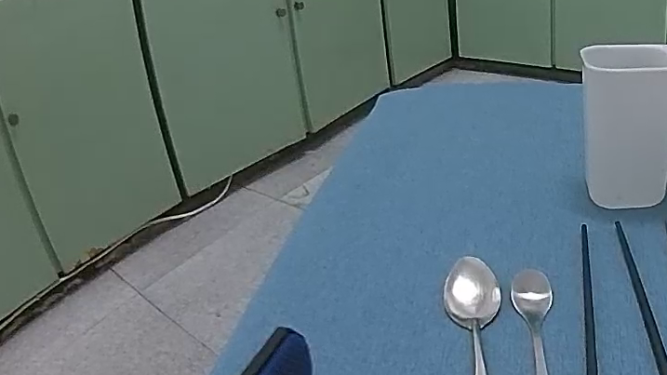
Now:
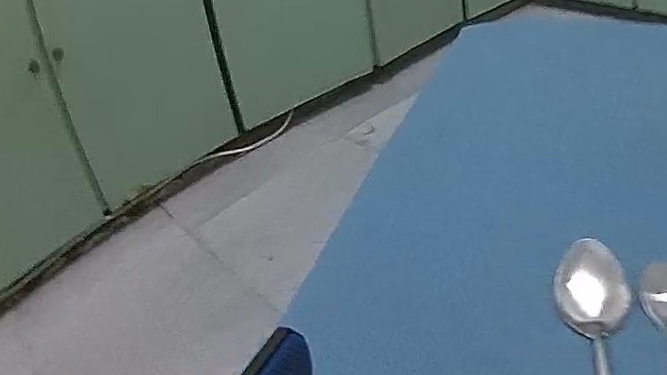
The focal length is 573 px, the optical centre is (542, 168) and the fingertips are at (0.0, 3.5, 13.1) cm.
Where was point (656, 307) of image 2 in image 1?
[521, 303]
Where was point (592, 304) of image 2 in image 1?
[471, 304]
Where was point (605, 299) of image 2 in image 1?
[480, 299]
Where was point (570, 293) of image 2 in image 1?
[454, 297]
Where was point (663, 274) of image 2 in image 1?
[528, 279]
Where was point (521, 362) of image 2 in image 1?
[416, 348]
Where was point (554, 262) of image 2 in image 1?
[443, 275]
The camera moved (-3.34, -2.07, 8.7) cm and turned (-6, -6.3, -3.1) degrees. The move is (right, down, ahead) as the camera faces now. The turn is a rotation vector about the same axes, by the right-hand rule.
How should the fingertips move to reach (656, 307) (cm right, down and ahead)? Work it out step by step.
In image 1: (521, 303)
Lens distortion: small
Without the rotation = (521, 303) rotated by (6, 6.3, 3.1) degrees = (578, 241)
Parallax in x = 578 − 656 = -78 px
Pixels from centre = 578 − 542 = 36 px
Depth = (focal length × move right − pixels from centre × move ahead) ÷ parallax = (573 × (-3.34) − 36 × 8.7) ÷ (-78) = (-1913.82 − 313.2) ÷ (-78) = -2227.02 ÷ (-78) = 28.6 cm
Right of the camera ≈ 5.9 cm
Down from the camera ≈ 7.2 cm
Offset = (right, down, depth) − fingertips = (5.9, 7.2, 28.6) − (0.0, 3.5, 13.1) = (5.9, 3.7, 15.5) cm
Between the fingers? no
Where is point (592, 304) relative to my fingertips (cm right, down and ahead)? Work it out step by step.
In image 1: (471, 304)
Lens distortion: small
Without the rotation = (471, 304) rotated by (6, 6.3, 3.1) degrees = (530, 239)
Parallax in y = 239 − 304 = -65 px
Pixels from centre = 239 − 168 = 71 px
Depth = (focal length × move down − pixels from centre × move ahead) ÷ parallax = (573 × (-2.07) − 71 × 8.7) ÷ (-65) = (-1186.11 − 617.7) ÷ (-65) = -1803.81 ÷ (-65) = 27.8 cm
Right of the camera ≈ 2.5 cm
Down from the camera ≈ 6.8 cm
Offset = (right, down, depth) − fingertips = (2.5, 6.8, 27.8) − (0.0, 3.5, 13.1) = (2.5, 3.3, 14.7) cm
Between the fingers? no
